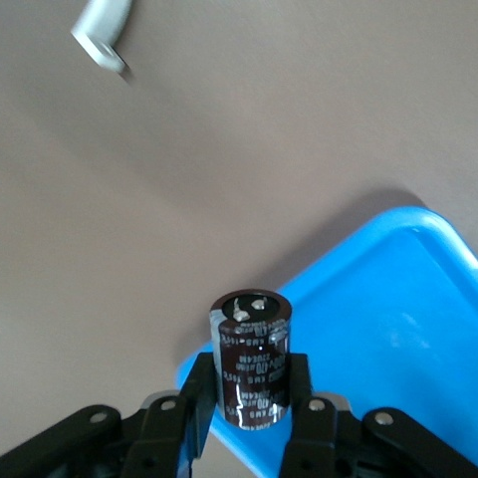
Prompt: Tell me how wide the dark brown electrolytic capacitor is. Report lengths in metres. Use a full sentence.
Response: The real-world width of the dark brown electrolytic capacitor is close to 0.027m.

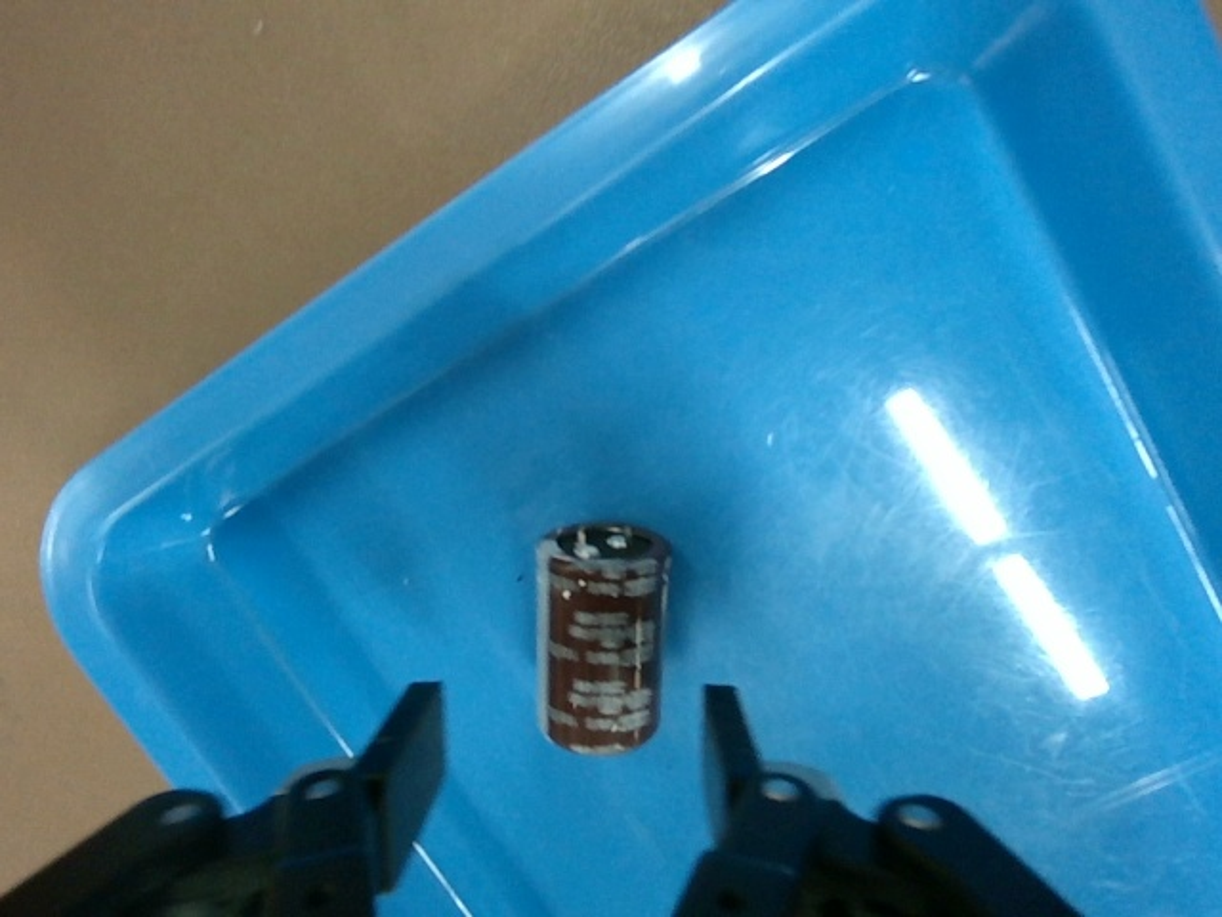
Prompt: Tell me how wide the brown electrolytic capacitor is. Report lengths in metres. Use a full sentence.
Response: The real-world width of the brown electrolytic capacitor is close to 0.025m.

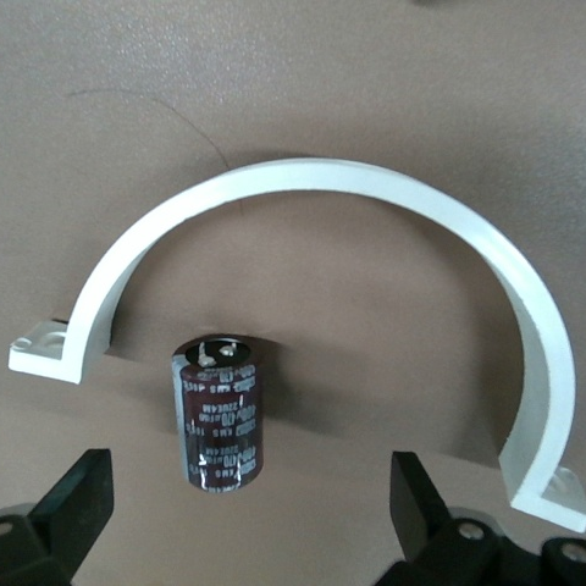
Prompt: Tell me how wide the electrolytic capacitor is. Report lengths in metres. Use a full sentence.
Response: The real-world width of the electrolytic capacitor is close to 0.028m.

